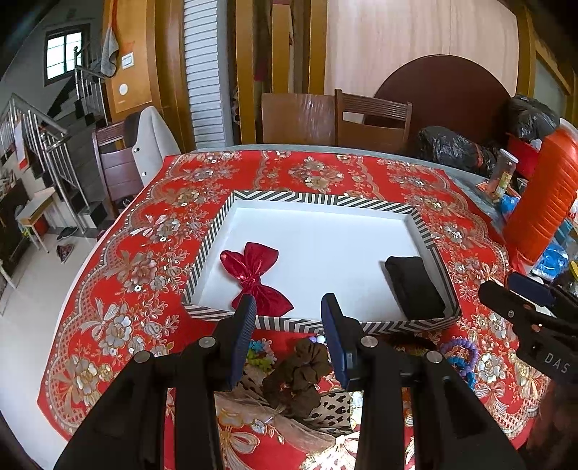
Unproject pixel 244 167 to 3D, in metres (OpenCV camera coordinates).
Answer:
(-0.112, -0.189, 0.527)

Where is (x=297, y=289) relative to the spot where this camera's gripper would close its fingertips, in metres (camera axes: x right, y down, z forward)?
(0.010, 0.023, 0.141)

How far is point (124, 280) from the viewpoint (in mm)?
270

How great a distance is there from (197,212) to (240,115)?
85.2 centimetres

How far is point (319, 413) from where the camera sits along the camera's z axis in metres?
0.165

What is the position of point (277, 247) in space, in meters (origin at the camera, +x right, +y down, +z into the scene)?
(-0.018, 0.007, 0.322)

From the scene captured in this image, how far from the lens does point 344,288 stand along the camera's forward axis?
0.272 m

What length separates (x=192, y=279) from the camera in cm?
24.0

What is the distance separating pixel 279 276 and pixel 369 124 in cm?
112.5

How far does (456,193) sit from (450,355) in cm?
48.2

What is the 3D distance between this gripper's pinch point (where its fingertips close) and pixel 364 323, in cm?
11.3

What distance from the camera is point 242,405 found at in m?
0.152

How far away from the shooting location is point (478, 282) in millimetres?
272

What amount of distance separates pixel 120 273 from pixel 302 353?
303 mm

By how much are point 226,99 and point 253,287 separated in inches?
45.66

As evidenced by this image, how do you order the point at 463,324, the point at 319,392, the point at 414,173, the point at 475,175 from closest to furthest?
the point at 319,392
the point at 463,324
the point at 414,173
the point at 475,175

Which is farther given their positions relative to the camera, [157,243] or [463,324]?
[157,243]

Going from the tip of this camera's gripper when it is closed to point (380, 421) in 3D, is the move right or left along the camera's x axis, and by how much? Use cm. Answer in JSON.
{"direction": "right", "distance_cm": 2.4}

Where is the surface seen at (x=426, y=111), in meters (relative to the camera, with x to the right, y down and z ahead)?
(0.742, -0.707, 0.876)

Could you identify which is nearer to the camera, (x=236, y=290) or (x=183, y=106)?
(x=236, y=290)

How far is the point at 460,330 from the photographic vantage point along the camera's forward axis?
216 mm

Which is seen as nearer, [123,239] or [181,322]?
[181,322]

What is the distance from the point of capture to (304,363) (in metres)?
0.184

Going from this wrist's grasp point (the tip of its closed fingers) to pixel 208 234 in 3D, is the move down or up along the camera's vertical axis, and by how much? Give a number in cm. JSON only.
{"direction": "up", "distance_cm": 4.7}

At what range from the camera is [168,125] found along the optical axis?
927mm

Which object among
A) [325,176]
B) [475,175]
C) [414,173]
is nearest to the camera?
[325,176]

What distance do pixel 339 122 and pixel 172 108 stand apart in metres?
0.857
